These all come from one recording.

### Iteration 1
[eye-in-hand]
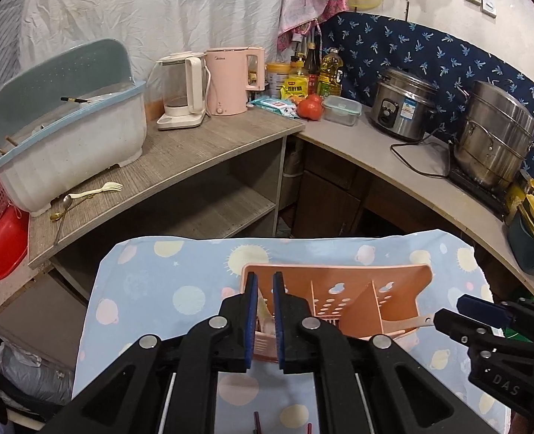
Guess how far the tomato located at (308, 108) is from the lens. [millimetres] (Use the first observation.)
747 mm

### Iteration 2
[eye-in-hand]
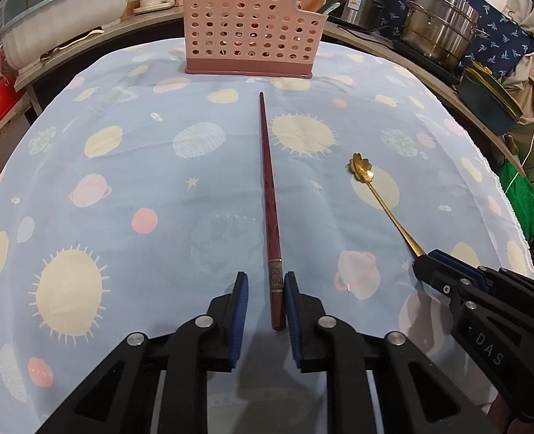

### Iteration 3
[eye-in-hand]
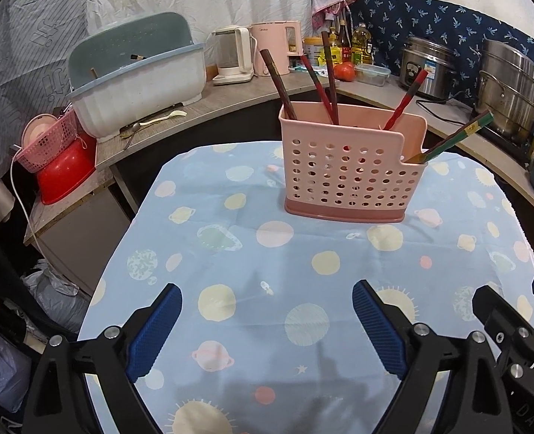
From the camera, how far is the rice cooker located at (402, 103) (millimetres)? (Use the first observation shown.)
639 mm
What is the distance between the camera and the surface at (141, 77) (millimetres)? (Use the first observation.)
555 mm
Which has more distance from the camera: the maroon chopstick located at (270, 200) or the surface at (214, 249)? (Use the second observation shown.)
The maroon chopstick located at (270, 200)
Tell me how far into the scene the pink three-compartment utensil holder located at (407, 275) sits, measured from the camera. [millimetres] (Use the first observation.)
197 mm
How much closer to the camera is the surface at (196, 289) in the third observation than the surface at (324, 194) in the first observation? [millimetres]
640 mm
